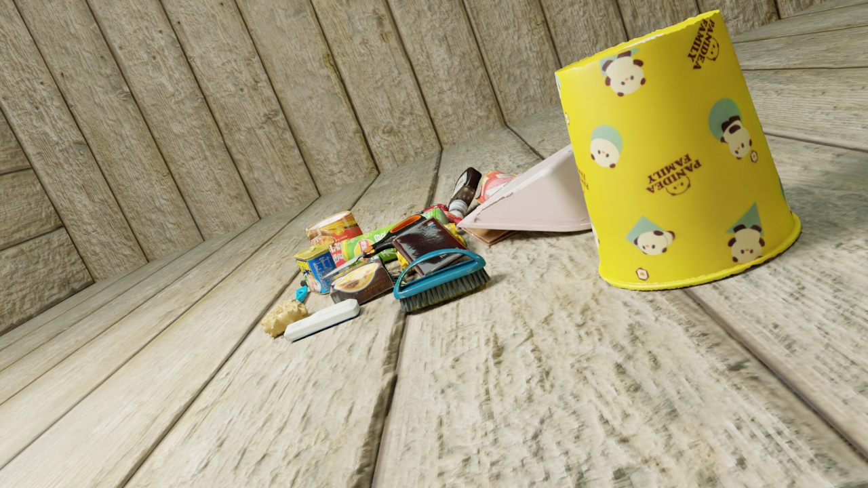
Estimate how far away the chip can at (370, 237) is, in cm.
126.2
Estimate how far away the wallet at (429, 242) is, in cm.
109.0
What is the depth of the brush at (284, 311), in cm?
116.1
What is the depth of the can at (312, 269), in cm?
124.7
